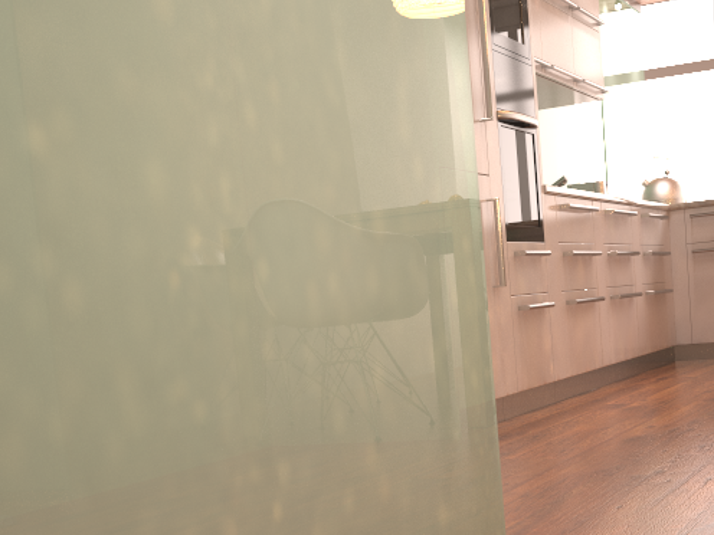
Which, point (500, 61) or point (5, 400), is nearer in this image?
point (5, 400)

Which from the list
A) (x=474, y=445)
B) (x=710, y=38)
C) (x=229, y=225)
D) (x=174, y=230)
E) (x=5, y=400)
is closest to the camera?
(x=5, y=400)

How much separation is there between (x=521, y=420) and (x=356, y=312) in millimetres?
3055

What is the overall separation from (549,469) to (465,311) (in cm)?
134

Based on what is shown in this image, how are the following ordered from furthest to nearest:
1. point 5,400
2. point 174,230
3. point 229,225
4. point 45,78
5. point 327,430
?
point 327,430 > point 229,225 > point 174,230 > point 45,78 > point 5,400

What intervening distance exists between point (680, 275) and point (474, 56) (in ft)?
10.3

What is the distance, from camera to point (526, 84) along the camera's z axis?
5213 mm

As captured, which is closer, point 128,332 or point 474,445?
point 128,332

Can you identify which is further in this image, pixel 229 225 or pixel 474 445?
pixel 474 445

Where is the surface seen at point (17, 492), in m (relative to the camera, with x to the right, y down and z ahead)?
(-0.29, 0.19, 1.08)

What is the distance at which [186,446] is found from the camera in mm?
1316

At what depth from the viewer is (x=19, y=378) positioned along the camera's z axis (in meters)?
1.10

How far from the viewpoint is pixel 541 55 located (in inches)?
257

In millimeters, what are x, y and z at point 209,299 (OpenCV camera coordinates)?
(-159, 36, 1386)

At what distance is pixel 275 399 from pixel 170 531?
264 millimetres

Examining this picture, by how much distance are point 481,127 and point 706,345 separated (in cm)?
318

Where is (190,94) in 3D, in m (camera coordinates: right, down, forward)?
(-0.18, -0.18, 1.40)

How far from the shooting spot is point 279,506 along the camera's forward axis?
58.0 inches

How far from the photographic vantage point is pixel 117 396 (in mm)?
1221

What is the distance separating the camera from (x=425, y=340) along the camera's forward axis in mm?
1906

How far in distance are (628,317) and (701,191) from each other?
20.7ft

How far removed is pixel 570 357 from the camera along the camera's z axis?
216 inches

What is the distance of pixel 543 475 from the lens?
3183 millimetres
